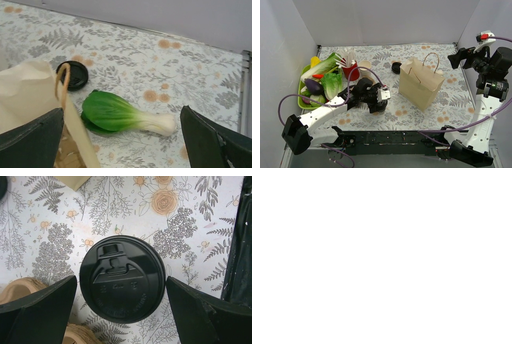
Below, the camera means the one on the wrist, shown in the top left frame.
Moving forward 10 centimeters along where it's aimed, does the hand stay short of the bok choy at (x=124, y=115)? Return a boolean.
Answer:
True
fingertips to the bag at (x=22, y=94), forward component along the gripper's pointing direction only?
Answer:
14.6 centimeters
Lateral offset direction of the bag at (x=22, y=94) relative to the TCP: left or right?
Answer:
Left
